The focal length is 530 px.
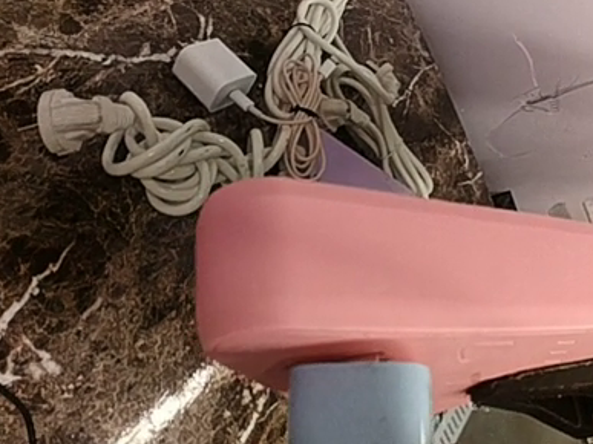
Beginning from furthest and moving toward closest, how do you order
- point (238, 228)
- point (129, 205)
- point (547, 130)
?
point (547, 130)
point (129, 205)
point (238, 228)

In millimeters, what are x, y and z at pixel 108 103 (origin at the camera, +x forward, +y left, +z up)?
(253, 97, 59)

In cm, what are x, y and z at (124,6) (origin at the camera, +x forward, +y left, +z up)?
(33.5, 12.3, 14.8)

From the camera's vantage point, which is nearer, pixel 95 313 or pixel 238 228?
pixel 238 228

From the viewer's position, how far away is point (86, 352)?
27.3 centimetres

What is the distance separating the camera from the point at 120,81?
32.4 centimetres

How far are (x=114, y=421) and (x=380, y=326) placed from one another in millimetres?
238

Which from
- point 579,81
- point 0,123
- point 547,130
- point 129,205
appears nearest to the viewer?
point 0,123

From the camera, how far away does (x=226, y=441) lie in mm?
323

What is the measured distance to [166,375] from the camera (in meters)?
0.306

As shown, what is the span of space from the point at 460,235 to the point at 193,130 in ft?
0.729

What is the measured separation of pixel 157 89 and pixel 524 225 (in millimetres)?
290

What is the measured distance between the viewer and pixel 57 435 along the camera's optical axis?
24.8 cm

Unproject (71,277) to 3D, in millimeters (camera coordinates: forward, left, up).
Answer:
(276, 126, -32)

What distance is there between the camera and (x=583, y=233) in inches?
4.73

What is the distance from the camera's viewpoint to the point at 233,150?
325mm

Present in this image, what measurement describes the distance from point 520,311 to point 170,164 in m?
0.226

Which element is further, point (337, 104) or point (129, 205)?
point (337, 104)

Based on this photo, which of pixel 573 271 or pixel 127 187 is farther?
pixel 127 187

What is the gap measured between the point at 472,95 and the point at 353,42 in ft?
0.954

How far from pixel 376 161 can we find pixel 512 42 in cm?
35.3

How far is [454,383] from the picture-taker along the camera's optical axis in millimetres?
141

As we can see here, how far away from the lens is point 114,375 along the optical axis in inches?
11.08
